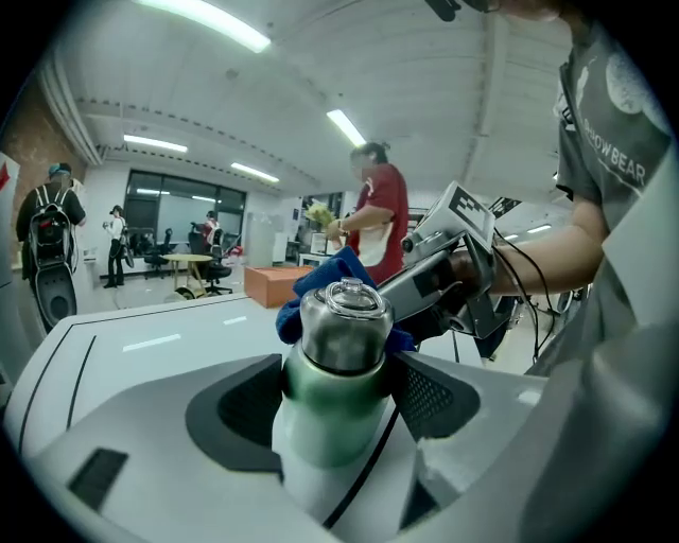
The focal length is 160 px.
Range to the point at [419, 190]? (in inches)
143.7
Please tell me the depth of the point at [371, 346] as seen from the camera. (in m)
0.068
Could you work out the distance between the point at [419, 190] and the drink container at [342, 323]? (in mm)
4699
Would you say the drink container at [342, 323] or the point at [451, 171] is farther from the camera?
point at [451, 171]
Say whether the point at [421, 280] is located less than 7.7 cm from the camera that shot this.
No
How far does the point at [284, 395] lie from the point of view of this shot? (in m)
0.079
